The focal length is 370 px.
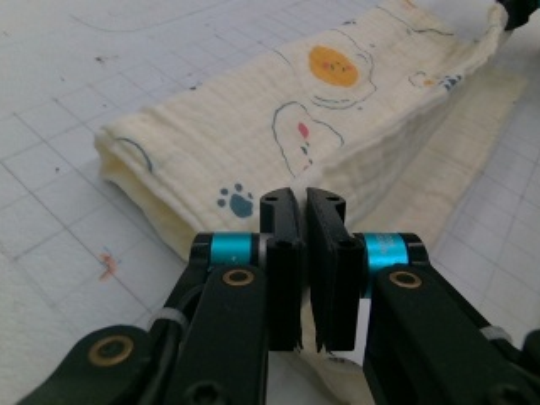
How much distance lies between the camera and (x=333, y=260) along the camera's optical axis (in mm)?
78

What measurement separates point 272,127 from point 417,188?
0.272 feet

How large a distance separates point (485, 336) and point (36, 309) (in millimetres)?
128

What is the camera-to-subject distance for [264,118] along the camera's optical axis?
186 mm

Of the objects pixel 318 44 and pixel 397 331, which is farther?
pixel 318 44

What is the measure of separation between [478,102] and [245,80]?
0.578ft

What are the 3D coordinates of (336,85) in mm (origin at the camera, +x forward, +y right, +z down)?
(223, 40, -71)

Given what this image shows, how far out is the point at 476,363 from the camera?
50mm

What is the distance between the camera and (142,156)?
13.7 cm

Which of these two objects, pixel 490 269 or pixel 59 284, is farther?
pixel 490 269

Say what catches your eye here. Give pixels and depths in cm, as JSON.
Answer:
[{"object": "printed muslin cloth", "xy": [311, 127], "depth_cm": 19.6}, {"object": "gridded mat", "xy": [14, 169], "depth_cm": 15.3}]

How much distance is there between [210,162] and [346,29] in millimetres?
169

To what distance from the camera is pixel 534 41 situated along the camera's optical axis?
367 millimetres

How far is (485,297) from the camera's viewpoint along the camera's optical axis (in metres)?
0.158

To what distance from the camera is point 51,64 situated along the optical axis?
0.201 m

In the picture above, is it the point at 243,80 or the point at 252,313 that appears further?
the point at 243,80

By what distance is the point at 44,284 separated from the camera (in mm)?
125

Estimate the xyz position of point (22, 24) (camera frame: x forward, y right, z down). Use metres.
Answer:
(0.221, -0.152, -0.110)
